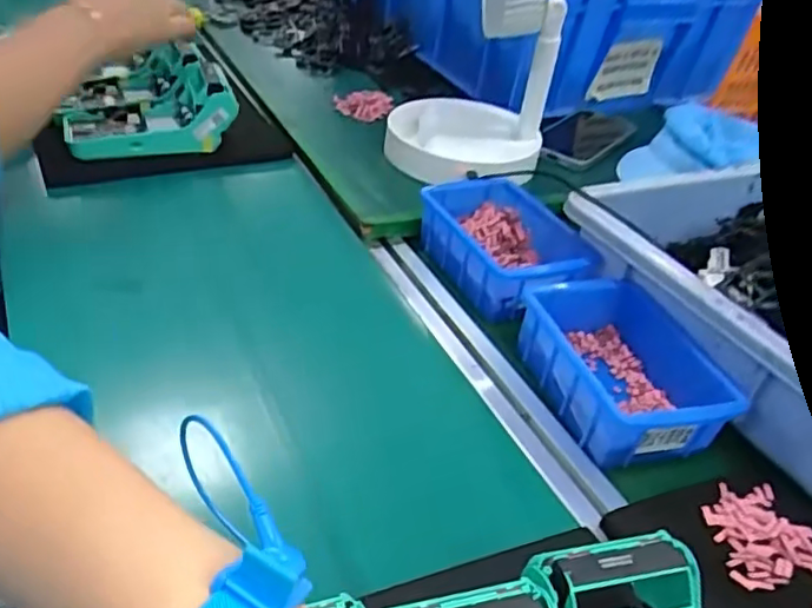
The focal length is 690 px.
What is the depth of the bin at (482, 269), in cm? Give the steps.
Opposite edges: (422, 189), (600, 270)
Actual size ~ 16.8 cm
Size in the image = sqrt((600 - 422)**2 + (270 - 189)**2) = 196 px
Depth = focal length * actual size / size in the image = 690 * 16.8 / 196 = 59.1 cm
